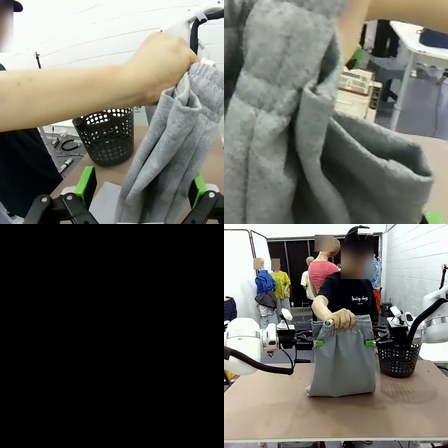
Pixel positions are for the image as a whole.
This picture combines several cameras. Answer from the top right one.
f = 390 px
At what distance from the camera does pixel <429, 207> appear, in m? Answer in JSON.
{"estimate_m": 0.69}

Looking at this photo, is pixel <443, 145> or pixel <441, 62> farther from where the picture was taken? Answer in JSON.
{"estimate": "pixel <441, 62>"}

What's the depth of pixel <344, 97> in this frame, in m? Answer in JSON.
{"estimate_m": 1.86}

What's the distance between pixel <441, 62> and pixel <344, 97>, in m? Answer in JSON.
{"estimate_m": 0.49}

